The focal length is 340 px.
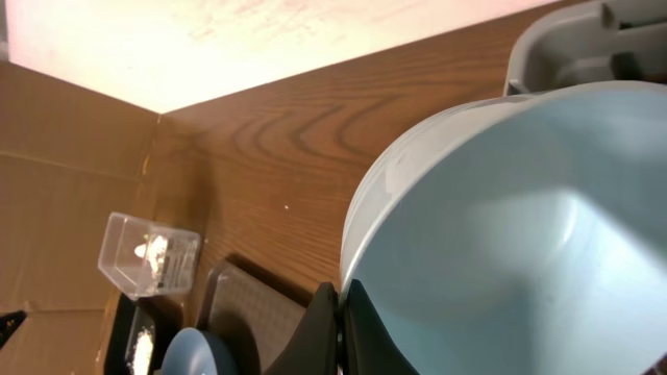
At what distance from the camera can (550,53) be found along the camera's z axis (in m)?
0.199

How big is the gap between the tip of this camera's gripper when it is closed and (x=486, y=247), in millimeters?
75

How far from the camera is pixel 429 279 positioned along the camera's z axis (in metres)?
0.135

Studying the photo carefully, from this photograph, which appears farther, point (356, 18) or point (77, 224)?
point (77, 224)

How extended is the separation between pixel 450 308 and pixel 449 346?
0.014m

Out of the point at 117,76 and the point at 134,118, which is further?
the point at 134,118

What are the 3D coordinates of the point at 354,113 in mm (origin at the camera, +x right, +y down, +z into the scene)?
(31, -91, 423)

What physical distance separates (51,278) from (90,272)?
3.29 inches

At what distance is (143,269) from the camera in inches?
31.31

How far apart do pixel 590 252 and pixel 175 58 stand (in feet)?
2.070

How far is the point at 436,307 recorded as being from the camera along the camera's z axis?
0.137 m

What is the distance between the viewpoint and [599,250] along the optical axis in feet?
0.403

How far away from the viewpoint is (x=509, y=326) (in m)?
0.133

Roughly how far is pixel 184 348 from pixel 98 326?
2.077 feet

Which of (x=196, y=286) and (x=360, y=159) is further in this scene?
(x=196, y=286)

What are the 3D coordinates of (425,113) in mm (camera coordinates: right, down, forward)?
(98, -75, 349)

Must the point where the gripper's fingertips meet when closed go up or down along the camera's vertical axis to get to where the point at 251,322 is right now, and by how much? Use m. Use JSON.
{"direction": "down", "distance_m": 0.157}

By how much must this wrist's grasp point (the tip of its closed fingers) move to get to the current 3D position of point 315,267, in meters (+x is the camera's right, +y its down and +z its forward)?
(-0.018, 0.064, 0.320)

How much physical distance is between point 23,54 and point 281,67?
644 mm

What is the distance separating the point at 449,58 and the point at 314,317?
0.336 metres

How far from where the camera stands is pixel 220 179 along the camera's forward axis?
645 millimetres

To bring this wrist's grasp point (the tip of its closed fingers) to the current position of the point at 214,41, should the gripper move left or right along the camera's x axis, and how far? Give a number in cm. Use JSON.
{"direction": "left", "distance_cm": 16.6}

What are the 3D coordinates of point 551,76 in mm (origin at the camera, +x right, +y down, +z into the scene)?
(140, -69, 211)

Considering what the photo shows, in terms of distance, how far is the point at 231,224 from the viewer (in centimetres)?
58.0

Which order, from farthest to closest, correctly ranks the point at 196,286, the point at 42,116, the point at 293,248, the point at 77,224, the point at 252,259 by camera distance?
the point at 77,224 → the point at 42,116 → the point at 196,286 → the point at 252,259 → the point at 293,248

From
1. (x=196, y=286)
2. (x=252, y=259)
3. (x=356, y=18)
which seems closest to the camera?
(x=356, y=18)

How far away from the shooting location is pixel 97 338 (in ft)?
3.148
